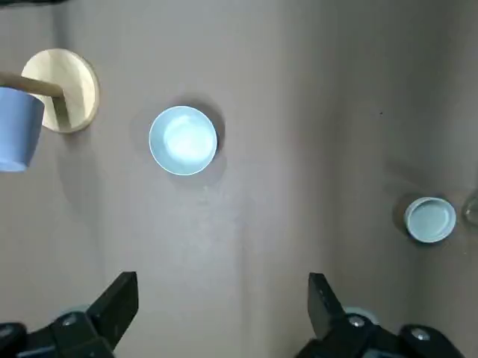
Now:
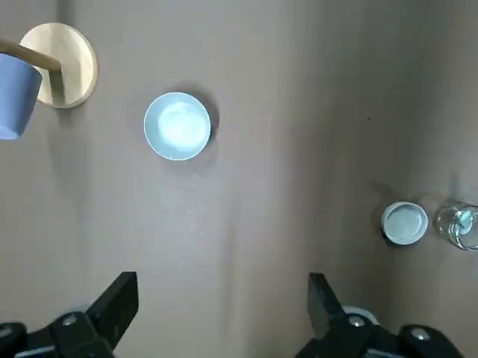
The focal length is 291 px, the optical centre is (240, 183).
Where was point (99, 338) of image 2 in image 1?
on the gripper
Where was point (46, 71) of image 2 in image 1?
[49, 97]
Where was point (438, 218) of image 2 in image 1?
[467, 212]
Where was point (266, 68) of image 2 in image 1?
[268, 71]
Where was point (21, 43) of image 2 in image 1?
[22, 73]
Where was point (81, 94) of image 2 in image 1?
[85, 117]
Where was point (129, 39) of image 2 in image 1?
[127, 57]
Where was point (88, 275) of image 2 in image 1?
hidden
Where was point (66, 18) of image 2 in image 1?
[64, 43]
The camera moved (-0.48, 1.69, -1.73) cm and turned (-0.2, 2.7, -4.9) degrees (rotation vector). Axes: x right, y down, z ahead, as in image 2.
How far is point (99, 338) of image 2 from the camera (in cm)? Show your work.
Match in image 1: it moves with the camera, so can't triangulate
Estimated depth ≈ 8.1 cm
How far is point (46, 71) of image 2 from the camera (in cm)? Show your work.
Match in image 1: (49, 97)
Lens distortion: small
Corrected for the turn = (49, 97) rotated by (0.2, -2.7, 4.9) degrees = (37, 76)
Parallax in x = 37 - 46 = -9 px, too small to triangulate
Estimated depth ≈ 54.0 cm
